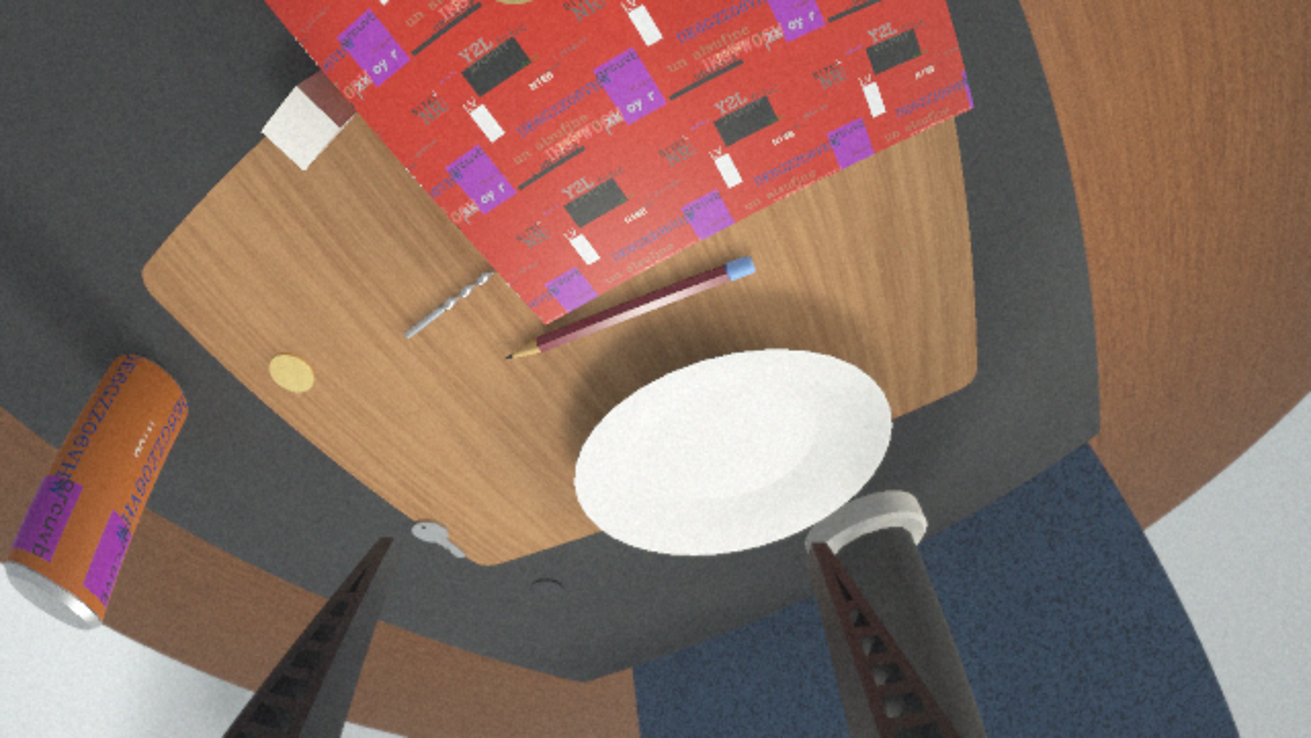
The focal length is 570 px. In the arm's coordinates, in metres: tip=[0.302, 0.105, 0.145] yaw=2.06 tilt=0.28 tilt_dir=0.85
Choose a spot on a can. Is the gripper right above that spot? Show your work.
Can: pixel (97, 493)
Going straight down, the gripper lands at: (582, 260)
Error right in the image ~ -0.221 m
Error up in the image ~ -0.033 m
Image right, in the arm's axes = (cos(yaw), sin(yaw)) = (cos(2.06), sin(2.06)) = (-0.470, 0.883)
Image up, in the arm's axes = (-sin(yaw), cos(yaw)) = (-0.883, -0.470)
Move = error right * image right + error up * image up = -0.221 * (-0.470, 0.883) + (-0.033) * (-0.883, -0.470) = (0.133, -0.180) m
New position = tip + move = (0.302, 0.105) + (0.133, -0.180) = (0.435, -0.075) m
Length of the move = sqrt(0.133**2 + (-0.180)**2) = 0.224 m
Lined up (within 0.02 m)? 0.224 >= 0.02, so no
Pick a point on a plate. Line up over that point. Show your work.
Plate: pixel (734, 452)
Going straight down, the gripper lands at: (582, 260)
Error right in the image ~ 0.073 m
Error up in the image ~ -0.120 m
Image right, in the arm's axes = (cos(yaw), sin(yaw)) = (cos(2.06), sin(2.06)) = (-0.470, 0.883)
Image up, in the arm's axes = (-sin(yaw), cos(yaw)) = (-0.883, -0.470)
Move = error right * image right + error up * image up = 0.073 * (-0.470, 0.883) + (-0.120) * (-0.883, -0.470) = (0.072, 0.121) m
New position = tip + move = (0.302, 0.105) + (0.072, 0.121) = (0.374, 0.226) m
Length of the move = sqrt(0.072**2 + 0.121**2) = 0.141 m
Lined up to begin with (within 0.02 m)? 0.141 >= 0.02, so no
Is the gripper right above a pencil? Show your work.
Pencil: pixel (638, 306)
Going straight down, the gripper lands at: (582, 260)
Error right in the image ~ 0.022 m
Error up in the image ~ -0.018 m
Image right, in the arm's axes = (cos(yaw), sin(yaw)) = (cos(2.06), sin(2.06)) = (-0.470, 0.883)
Image up, in the arm's axes = (-sin(yaw), cos(yaw)) = (-0.883, -0.470)
Move = error right * image right + error up * image up = 0.022 * (-0.470, 0.883) + (-0.018) * (-0.883, -0.470) = (0.006, 0.028) m
New position = tip + move = (0.302, 0.105) + (0.006, 0.028) = (0.308, 0.133) m
Length of the move = sqrt(0.006**2 + 0.028**2) = 0.029 m
Lined up (within 0.02 m)? 0.029 >= 0.02, so no
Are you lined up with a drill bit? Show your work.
Drill bit: pixel (447, 304)
Going straight down, the gripper lands at: (582, 260)
Error right in the image ~ -0.056 m
Error up in the image ~ -0.013 m
Image right, in the arm's axes = (cos(yaw), sin(yaw)) = (cos(2.06), sin(2.06)) = (-0.470, 0.883)
Image up, in the arm's axes = (-sin(yaw), cos(yaw)) = (-0.883, -0.470)
Move = error right * image right + error up * image up = -0.056 * (-0.470, 0.883) + (-0.013) * (-0.883, -0.470) = (0.038, -0.043) m
New position = tip + move = (0.302, 0.105) + (0.038, -0.043) = (0.340, 0.062) m
Length of the move = sqrt(0.038**2 + (-0.043)**2) = 0.057 m
Lined up (within 0.02 m)? 0.057 >= 0.02, so no
